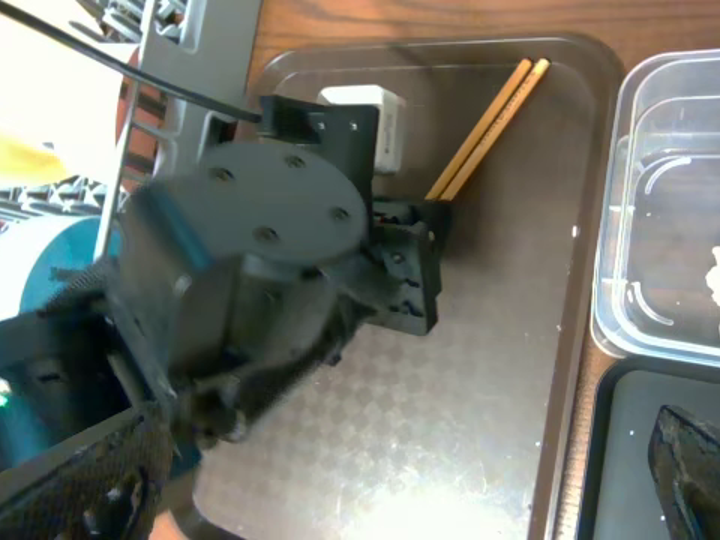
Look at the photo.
[INFO] remaining fingertip advance to the chopstick at pixel (x=530, y=83): 11.2 inches
[INFO] the brown tray at pixel (x=410, y=447) offset from fingertips: Right 0.1 inches; down 6.9 inches; forward 7.0 inches
[INFO] the chopstick at pixel (x=530, y=83) left-right relation to gripper: Right
[INFO] the chopstick at pixel (x=530, y=83) vertical displacement from end effector boresight, wrist camera: Up 1.9 inches
